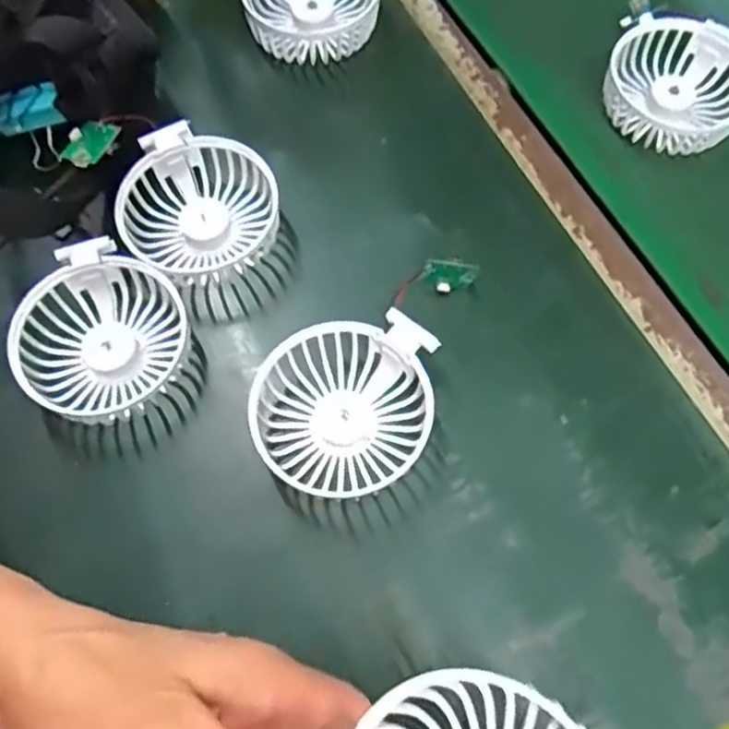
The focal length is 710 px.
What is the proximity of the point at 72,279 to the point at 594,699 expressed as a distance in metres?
0.33

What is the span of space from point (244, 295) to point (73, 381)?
0.11m

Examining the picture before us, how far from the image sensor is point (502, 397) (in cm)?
38.1

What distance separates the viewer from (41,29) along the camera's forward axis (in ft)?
1.19

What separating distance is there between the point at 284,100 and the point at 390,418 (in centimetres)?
23.0

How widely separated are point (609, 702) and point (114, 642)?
0.22m

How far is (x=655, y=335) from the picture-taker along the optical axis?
0.40 meters

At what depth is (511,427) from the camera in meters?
0.38

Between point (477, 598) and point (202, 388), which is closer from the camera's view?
point (477, 598)

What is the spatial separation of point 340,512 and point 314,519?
0.01m

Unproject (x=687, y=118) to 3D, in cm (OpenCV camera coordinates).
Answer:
(20.1, -15.3, 44.3)

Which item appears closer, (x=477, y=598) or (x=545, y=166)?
(x=477, y=598)

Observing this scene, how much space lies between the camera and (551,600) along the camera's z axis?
34.1cm

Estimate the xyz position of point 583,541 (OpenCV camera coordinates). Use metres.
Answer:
(0.108, 0.087, 0.352)

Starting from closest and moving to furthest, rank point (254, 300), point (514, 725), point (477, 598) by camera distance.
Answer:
point (514, 725) → point (477, 598) → point (254, 300)

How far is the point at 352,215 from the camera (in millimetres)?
443

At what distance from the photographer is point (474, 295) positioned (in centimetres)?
40.6

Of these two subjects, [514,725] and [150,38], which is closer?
[514,725]

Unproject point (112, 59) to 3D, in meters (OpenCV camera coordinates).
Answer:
(-0.137, -0.166, 0.387)

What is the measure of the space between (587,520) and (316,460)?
0.14 meters

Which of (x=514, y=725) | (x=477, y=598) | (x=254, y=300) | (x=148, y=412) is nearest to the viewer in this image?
(x=514, y=725)

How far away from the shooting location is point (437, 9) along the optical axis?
490 millimetres

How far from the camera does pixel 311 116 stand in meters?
0.46
